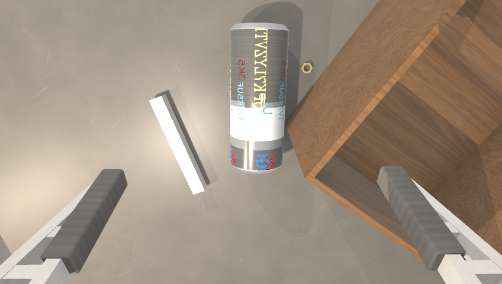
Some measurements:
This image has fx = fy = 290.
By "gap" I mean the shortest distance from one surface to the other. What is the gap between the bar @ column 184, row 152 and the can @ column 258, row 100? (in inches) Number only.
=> 1.7
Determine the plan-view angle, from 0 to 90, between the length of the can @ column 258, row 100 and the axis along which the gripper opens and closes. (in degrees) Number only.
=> 88
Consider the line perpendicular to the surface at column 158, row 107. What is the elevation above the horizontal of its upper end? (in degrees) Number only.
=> 90
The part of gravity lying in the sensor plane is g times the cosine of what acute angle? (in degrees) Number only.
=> 73
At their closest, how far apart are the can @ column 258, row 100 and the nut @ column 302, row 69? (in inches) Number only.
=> 0.8
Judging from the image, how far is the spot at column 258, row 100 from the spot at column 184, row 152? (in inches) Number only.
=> 4.2
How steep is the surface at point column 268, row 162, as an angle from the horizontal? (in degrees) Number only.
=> 26
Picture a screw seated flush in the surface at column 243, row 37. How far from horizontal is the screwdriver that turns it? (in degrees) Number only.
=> 59
